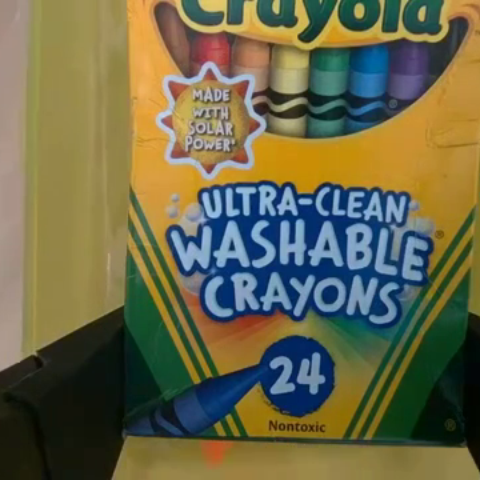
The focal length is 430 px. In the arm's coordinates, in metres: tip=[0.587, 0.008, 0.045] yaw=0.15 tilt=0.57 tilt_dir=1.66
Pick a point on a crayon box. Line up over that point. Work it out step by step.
Crayon box: pixel (302, 227)
Going straight down, the gripper lands at: (292, 315)
Gap right in the image ≈ -0.002 m
Gap up in the image ≈ 0.015 m
Image right, in the arm's axes = (cos(yaw), sin(yaw)) = (cos(0.15), sin(0.15)) = (0.989, 0.149)
Image up, in the arm's axes = (-sin(yaw), cos(yaw)) = (-0.149, 0.989)
Move = gap right * image right + gap up * image up = -0.002 * (0.989, 0.149) + 0.015 * (-0.149, 0.989) = (-0.004, 0.015) m
Target = tip + move = (0.587, 0.008) + (-0.004, 0.015) = (0.583, 0.023) m
Distance to move = sqrt((-0.004)^2 + 0.015^2) = 0.016 m
Lined up to begin with (within 0.02 m)? 0.016 < 0.02, so yes
